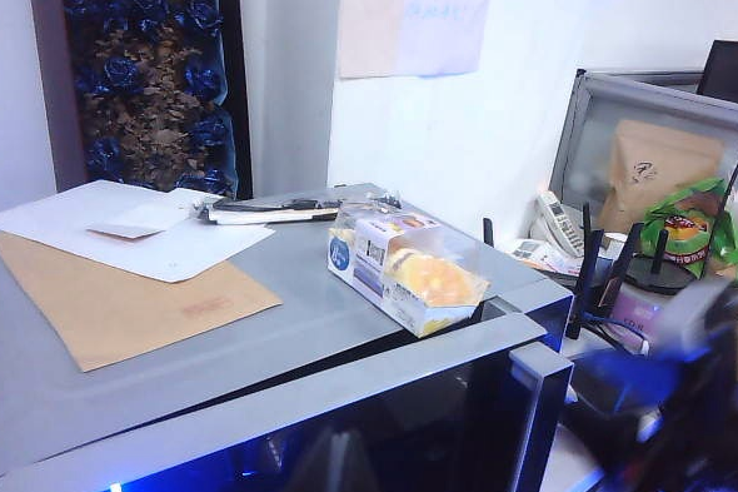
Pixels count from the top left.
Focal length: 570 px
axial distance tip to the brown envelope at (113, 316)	0.245 m
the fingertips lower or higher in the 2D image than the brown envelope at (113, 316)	lower
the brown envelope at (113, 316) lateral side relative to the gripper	left
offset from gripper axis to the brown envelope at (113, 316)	0.188 m to the left, 0.176 m down
